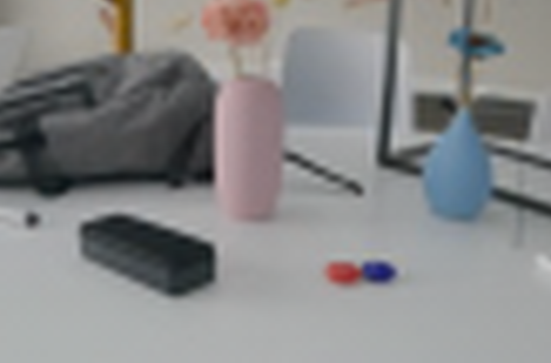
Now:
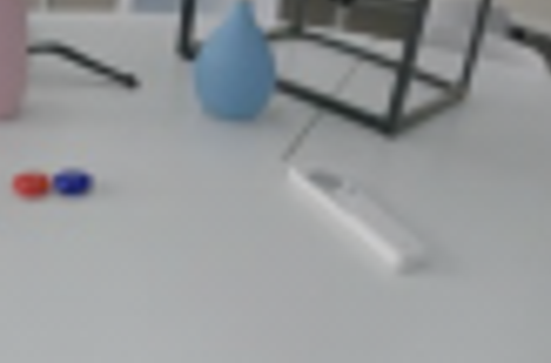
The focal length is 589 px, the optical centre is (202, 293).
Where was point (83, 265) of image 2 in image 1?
[425, 338]
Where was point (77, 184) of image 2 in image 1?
[381, 273]
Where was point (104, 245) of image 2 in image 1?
[430, 322]
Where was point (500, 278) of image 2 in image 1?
out of view
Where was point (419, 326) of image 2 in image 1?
out of view
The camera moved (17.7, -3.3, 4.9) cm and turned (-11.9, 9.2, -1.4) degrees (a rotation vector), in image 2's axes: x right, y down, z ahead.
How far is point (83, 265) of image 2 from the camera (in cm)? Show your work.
Match in image 1: (425, 338)
Lens distortion: too large to triangulate
Estimated depth ≈ 38.8 cm
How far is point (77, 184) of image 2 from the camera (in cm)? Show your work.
Match in image 1: (381, 273)
Lens distortion: too large to triangulate
Estimated depth ≈ 45.6 cm
